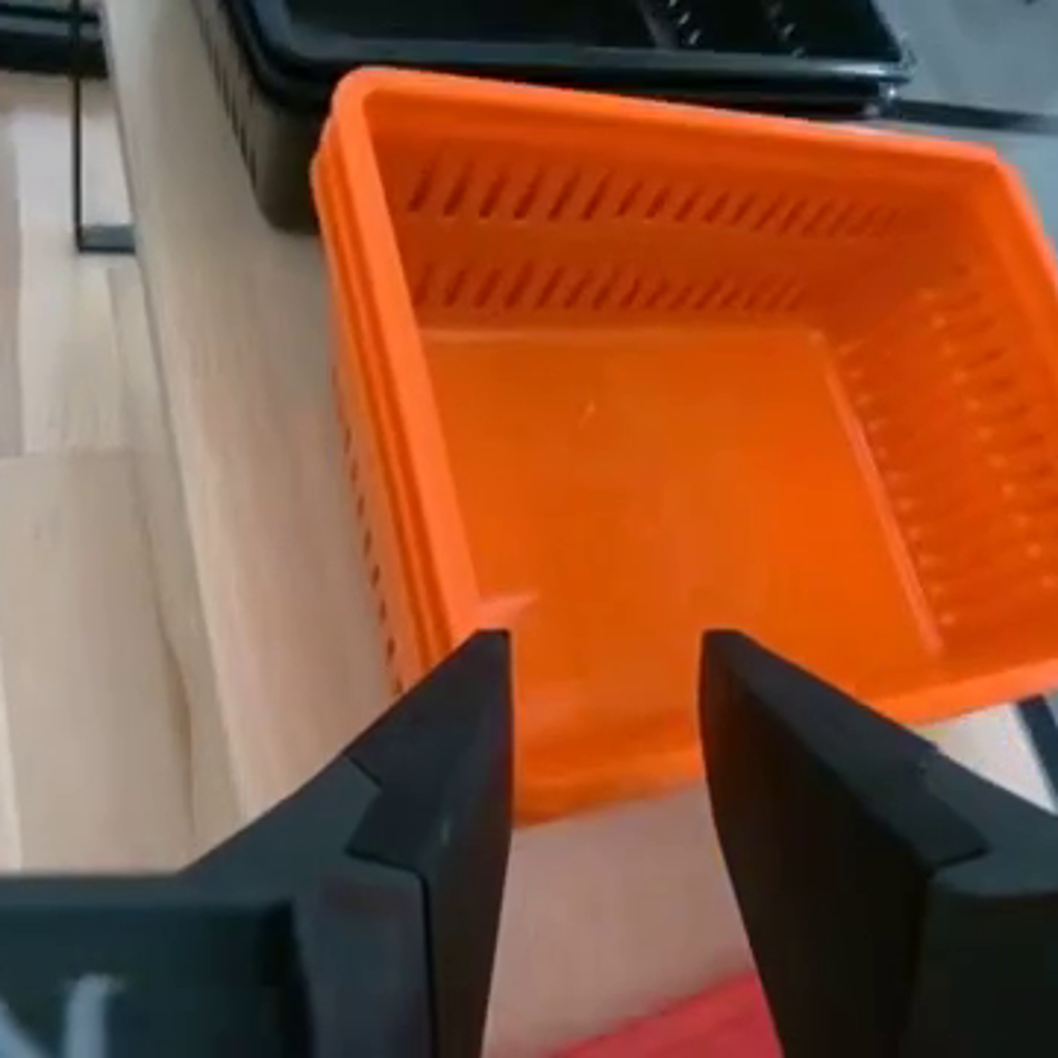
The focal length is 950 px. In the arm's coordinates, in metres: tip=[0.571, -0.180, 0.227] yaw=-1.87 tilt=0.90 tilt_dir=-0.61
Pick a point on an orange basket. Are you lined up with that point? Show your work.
Orange basket: at (724, 386)
Where the gripper would land if lowered vertically: (293, 895)
Error right in the picture ≈ 0.072 m
Error up in the picture ≈ 0.110 m
Picture right, in the arm's axes = (cos(yaw), sin(yaw)) = (cos(-1.87), sin(-1.87)) = (-0.295, -0.956)
Picture up, in the arm's axes = (-sin(yaw), cos(yaw)) = (0.956, -0.295)
Move = error right · picture right + error up · picture up = 0.072 · (-0.295, -0.956) + 0.110 · (0.956, -0.295) = (0.084, -0.101) m
New position = tip + move = (0.571, -0.180) + (0.084, -0.101) = (0.655, -0.281) m
Length of the move = √(0.084² + (-0.101)²) = 0.131 m
Lined up (within 0.02 m)? 0.131 ≥ 0.02, so no
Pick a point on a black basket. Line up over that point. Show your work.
Black basket: at (824, 69)
Where the gripper would land if lowered vertically: (293, 895)
Error right in the picture ≈ 0.074 m
Error up in the picture ≈ 0.169 m
Picture right, in the arm's axes = (cos(yaw), sin(yaw)) = (cos(-1.87), sin(-1.87)) = (-0.295, -0.956)
Picture up, in the arm's axes = (-sin(yaw), cos(yaw)) = (0.956, -0.295)
Move = error right · picture right + error up · picture up = 0.074 · (-0.295, -0.956) + 0.169 · (0.956, -0.295) = (0.140, -0.121) m
New position = tip + move = (0.571, -0.180) + (0.140, -0.121) = (0.711, -0.301) m
Length of the move = √(0.140² + (-0.121)²) = 0.185 m
Lined up before moving (within 0.02 m)? 0.185 ≥ 0.02, so no
